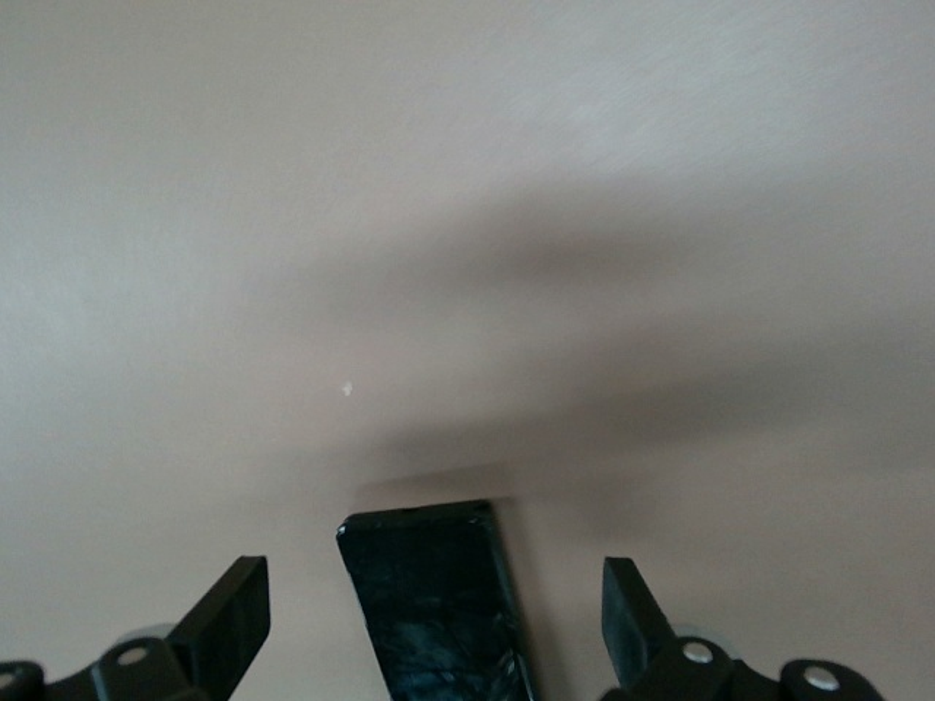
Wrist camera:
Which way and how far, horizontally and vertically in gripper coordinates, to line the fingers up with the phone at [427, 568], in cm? left: 0.9 cm / down: 3.3 cm
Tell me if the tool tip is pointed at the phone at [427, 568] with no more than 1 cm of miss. no
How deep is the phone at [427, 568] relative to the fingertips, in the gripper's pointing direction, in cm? about 7.1 cm
